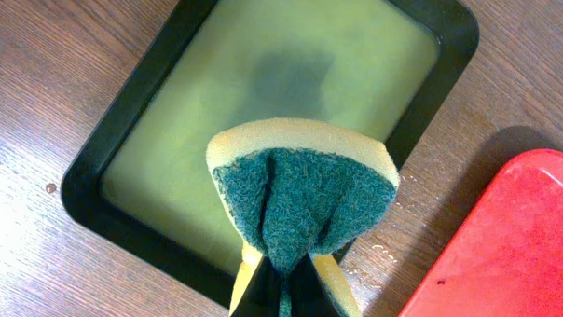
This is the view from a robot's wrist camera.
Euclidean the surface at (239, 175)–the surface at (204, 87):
7 inches
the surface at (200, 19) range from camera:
9 inches
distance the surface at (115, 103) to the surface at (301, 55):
5 inches
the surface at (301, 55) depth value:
10 inches
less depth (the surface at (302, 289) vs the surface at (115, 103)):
the surface at (302, 289)
